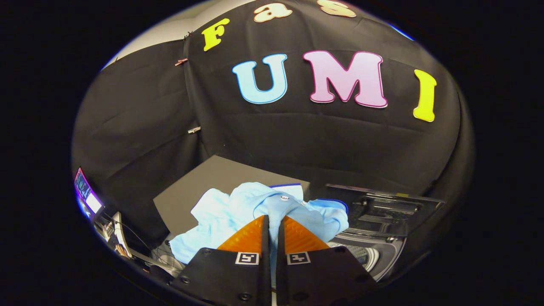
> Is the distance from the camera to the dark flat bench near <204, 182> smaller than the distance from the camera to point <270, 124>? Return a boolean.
True
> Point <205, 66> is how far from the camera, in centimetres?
66.3
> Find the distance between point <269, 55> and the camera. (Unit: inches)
20.4
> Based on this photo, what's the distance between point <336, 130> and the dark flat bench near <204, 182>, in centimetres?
64.2
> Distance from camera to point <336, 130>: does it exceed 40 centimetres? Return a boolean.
True
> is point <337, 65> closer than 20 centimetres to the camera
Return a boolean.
False
